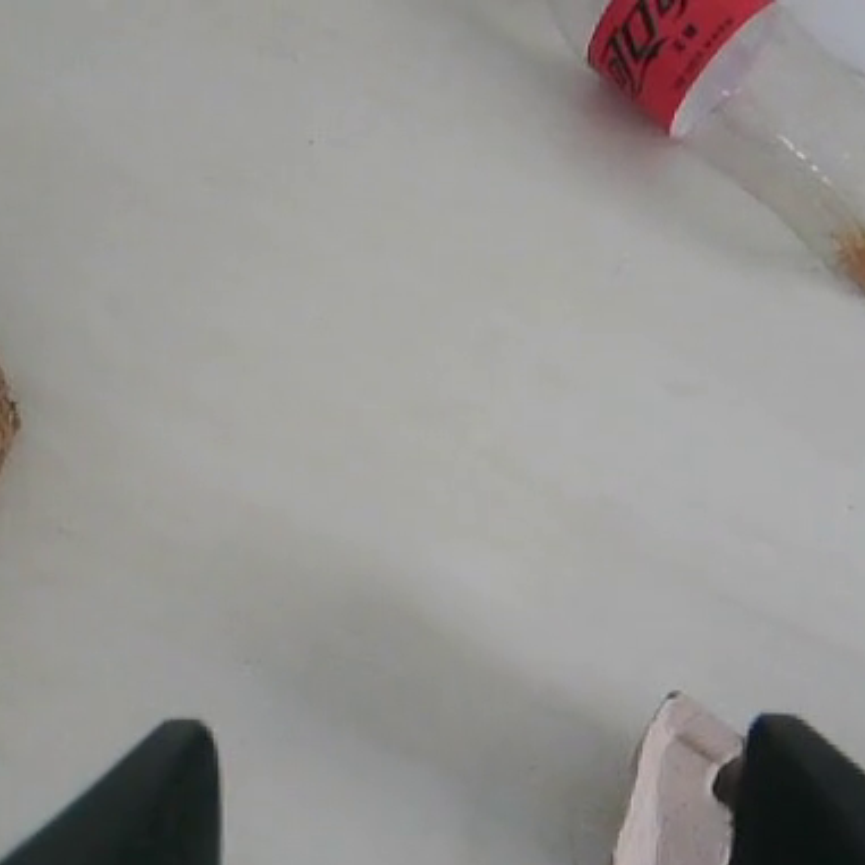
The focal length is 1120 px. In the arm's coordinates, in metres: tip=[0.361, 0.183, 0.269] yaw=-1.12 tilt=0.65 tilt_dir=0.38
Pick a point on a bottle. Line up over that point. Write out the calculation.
Bottle: at (734, 80)
Spot straight below the gripper: (424, 821)
Offset right in the image ≈ 0.122 m
Offset up in the image ≈ 0.303 m
Image right, in the arm's axes = (cos(yaw), sin(yaw)) = (cos(-1.12), sin(-1.12)) = (0.436, -0.900)
Image up, in the arm's axes = (-sin(yaw), cos(yaw)) = (0.900, 0.436)
Move = offset right · image right + offset up · image up = 0.122 · (0.436, -0.900) + 0.303 · (0.900, 0.436) = (0.326, 0.022) m
Target = tip + move = (0.361, 0.183) + (0.326, 0.022) = (0.687, 0.205) m
Distance to move = √(0.326² + 0.022²) = 0.327 m
Lined up already (within 0.02 m)? 0.327 ≥ 0.02, so no
